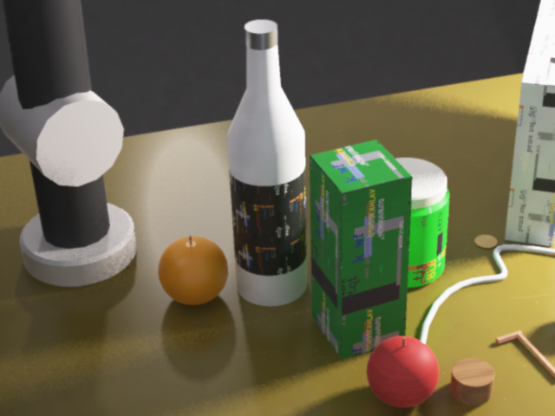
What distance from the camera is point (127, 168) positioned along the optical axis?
1373mm

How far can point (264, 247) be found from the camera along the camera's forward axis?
1.091 meters

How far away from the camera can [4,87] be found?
3.695ft

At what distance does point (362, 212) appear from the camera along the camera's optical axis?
0.971m

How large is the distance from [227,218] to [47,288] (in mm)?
228

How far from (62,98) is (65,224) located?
0.150 meters

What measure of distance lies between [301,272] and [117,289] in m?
0.202

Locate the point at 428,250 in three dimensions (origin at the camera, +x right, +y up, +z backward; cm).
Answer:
(15.7, -4.4, -112.2)

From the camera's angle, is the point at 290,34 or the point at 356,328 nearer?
the point at 356,328

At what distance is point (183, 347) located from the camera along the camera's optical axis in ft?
3.554

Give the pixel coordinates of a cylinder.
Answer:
[472,381]

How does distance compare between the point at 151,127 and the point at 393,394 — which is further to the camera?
the point at 151,127

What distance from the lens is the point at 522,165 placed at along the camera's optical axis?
1.160 metres

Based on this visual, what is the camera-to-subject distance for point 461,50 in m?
3.234

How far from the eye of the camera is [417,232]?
1.105 meters

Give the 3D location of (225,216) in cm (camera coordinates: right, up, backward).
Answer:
(-6.2, -1.0, -127.6)

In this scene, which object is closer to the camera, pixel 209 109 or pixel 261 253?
pixel 261 253

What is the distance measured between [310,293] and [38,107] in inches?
13.44
